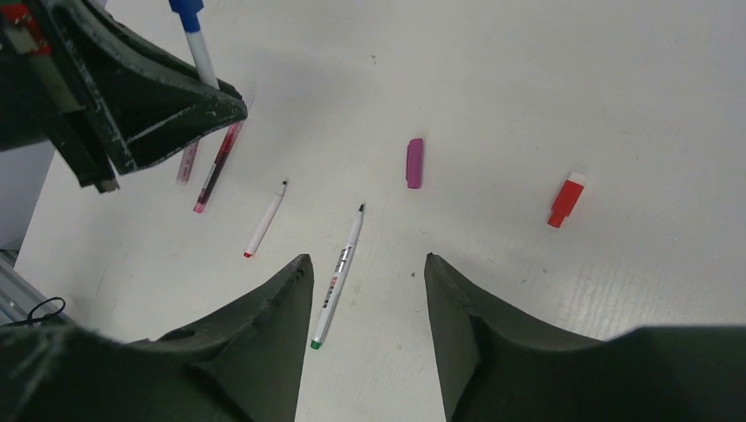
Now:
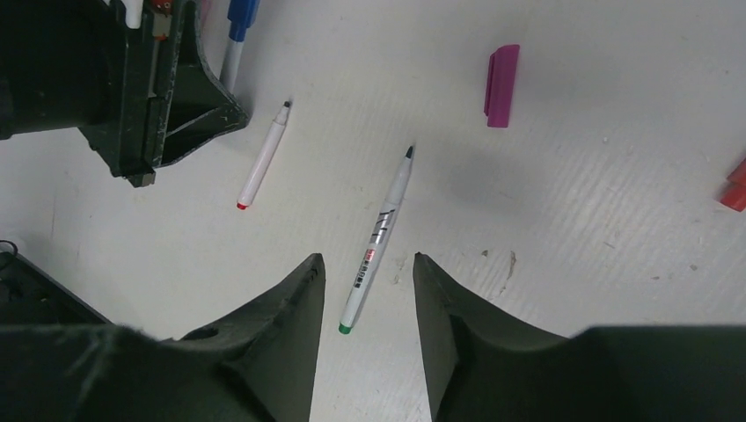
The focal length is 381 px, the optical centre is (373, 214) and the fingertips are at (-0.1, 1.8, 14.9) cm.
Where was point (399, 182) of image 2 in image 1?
[354, 227]
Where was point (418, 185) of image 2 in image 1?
[367, 230]
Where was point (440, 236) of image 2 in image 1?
[382, 266]
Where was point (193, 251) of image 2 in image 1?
[207, 294]
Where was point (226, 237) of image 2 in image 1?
[233, 281]
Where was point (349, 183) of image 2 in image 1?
[322, 232]
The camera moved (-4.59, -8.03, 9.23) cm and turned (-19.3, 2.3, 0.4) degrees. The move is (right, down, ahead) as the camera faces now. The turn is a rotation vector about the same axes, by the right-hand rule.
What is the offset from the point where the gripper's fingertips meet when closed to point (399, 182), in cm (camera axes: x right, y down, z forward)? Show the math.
In image 1: (354, 227)
Lens distortion: small
Corrected for the turn = (354, 227) rotated by (19.3, -2.3, -0.4) degrees = (337, 95)
Shift in y = 95 − 182 = -87 px
Pixels from centre = 95 − 214 = -119 px
Depth = (focal length × move down − pixels from centre × move ahead) ÷ shift = (381 × (-8.03) − (-119) × 9.23) ÷ (-87) = (-3059.43 − (-1098.37)) ÷ (-87) = -1961.06 ÷ (-87) = 22.5 cm
Right of the camera = (x − centre x) × depth ÷ focal length = (399 − 373) × 22.5 ÷ 381 = 1.5 cm
Down from the camera = (y − centre y) × depth ÷ focal length = (182 − 214) × 22.5 ÷ 381 = -1.9 cm
Offset = (right, down, depth) − fingertips = (1.5, -1.9, 22.5) − (-0.1, 1.8, 14.9) = (1.6, -3.7, 7.6) cm
Between the fingers? no
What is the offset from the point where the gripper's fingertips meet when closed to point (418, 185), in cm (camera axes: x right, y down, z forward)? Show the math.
In image 1: (367, 230)
Lens distortion: small
Corrected for the turn = (367, 230) rotated by (19.3, -2.3, -0.4) degrees = (351, 98)
Shift in y = 98 − 185 = -87 px
Pixels from centre = 98 − 214 = -116 px
Depth = (focal length × move down − pixels from centre × move ahead) ÷ shift = (381 × (-8.03) − (-116) × 9.23) ÷ (-87) = (-3059.43 − (-1070.68)) ÷ (-87) = -1988.75 ÷ (-87) = 22.9 cm
Right of the camera = (x − centre x) × depth ÷ focal length = (418 − 373) × 22.9 ÷ 381 = 2.7 cm
Down from the camera = (y − centre y) × depth ÷ focal length = (185 − 214) × 22.9 ÷ 381 = -1.7 cm
Offset = (right, down, depth) − fingertips = (2.7, -1.7, 22.9) − (-0.1, 1.8, 14.9) = (2.8, -3.5, 8.0) cm
Between the fingers? no
